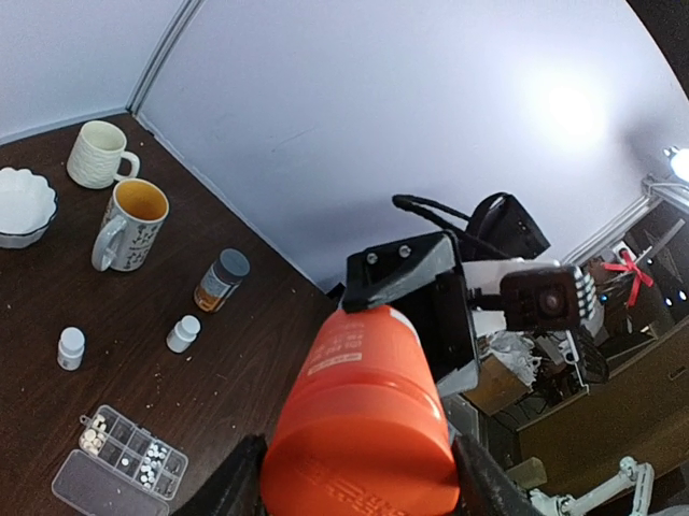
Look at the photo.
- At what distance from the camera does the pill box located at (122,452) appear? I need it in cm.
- about 32.8cm
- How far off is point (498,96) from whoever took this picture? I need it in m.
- about 0.618m
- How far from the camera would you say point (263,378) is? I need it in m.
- about 0.558m
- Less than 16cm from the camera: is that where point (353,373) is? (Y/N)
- Y
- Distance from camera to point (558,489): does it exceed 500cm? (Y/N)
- N
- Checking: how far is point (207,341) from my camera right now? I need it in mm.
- about 527mm
